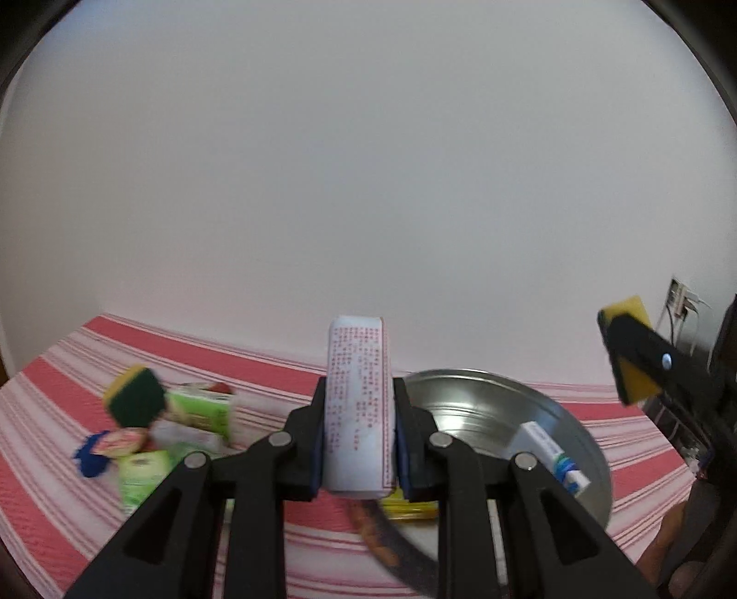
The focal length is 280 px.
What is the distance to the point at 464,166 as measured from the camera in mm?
307

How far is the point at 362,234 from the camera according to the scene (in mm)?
354

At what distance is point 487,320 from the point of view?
0.391 m

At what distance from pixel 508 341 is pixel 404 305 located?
179mm

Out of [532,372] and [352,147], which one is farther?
[532,372]

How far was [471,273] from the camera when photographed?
1.197 feet

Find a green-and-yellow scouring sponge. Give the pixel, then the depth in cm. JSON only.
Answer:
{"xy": [136, 401], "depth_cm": 19.9}

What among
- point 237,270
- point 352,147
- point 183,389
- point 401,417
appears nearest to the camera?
point 401,417

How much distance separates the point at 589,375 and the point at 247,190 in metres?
0.674

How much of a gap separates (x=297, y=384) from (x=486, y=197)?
34.6 cm

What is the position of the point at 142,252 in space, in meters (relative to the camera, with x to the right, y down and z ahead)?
(-0.378, -0.105, 0.361)

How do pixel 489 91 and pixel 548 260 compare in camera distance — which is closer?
pixel 489 91

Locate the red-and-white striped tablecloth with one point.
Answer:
(55, 415)

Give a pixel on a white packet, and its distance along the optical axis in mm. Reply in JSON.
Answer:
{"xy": [358, 406], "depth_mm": 93}

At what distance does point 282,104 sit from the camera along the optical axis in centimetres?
28.2

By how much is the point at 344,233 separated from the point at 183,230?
0.249 metres

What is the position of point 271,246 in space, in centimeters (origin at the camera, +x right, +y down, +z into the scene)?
(-12.9, -9.2, 36.2)

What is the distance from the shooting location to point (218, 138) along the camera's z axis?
299mm

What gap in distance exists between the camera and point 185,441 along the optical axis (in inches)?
7.37

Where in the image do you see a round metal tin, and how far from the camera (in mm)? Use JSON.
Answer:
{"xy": [484, 406], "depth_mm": 319}

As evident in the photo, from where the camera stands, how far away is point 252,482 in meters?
0.058
